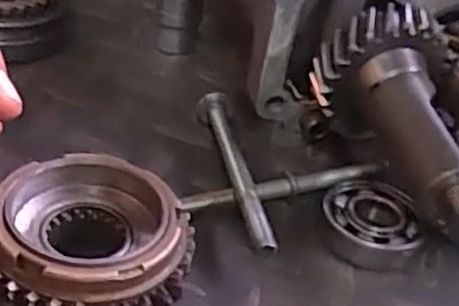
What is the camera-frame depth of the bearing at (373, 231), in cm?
26.2
